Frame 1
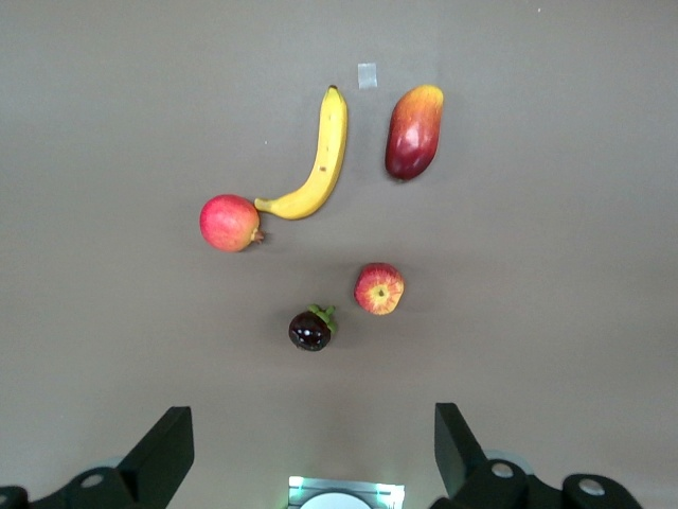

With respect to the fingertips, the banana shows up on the left side of the frame.
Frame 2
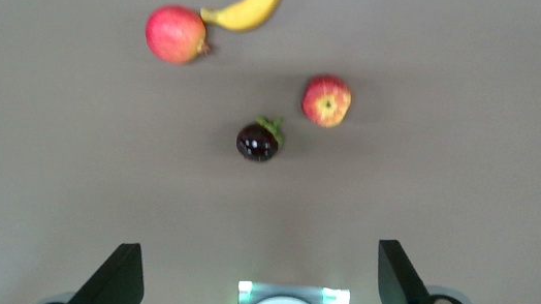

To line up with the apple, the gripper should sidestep right.
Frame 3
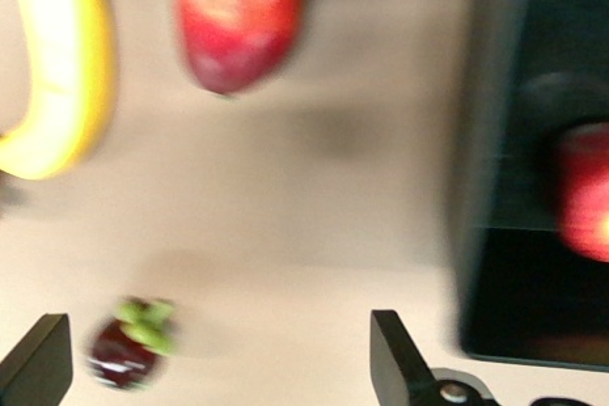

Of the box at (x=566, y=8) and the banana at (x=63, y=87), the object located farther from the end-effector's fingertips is the box.
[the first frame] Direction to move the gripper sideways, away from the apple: left.
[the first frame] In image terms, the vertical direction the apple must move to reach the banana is up.
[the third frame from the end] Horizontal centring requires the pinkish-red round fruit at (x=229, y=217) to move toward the right.
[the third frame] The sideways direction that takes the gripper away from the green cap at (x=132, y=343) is right.
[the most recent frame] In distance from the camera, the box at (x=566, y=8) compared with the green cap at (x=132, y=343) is closer.
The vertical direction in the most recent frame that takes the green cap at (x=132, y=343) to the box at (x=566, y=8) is up.
